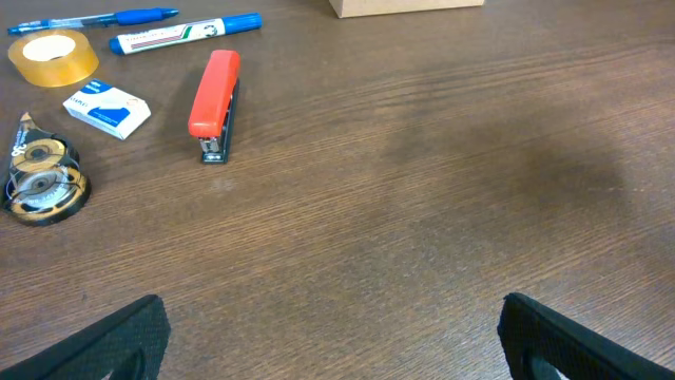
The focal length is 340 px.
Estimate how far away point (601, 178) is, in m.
0.278
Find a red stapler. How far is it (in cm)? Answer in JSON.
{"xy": [212, 116], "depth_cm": 22.0}
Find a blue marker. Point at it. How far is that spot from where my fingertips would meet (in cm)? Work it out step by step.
Where the fingertips would meet: at (334, 312), depth ≈ 9.5 cm
Blue marker: at (128, 43), depth ≈ 29.9 cm
Forward = object depth − fingertip depth = 29.9 − 9.5 = 20.4 cm
Right of the fingertips ≈ -18.4 cm
Down from the fingertips ≈ -16.3 cm
Distance = √(forward² + right² + down²) = √(20.4² + (-18.4)² + (-16.3)²) = 31.9 cm
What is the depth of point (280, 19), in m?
0.364
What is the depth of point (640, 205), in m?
0.267
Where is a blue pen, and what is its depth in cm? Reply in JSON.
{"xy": [137, 16], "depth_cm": 32.9}
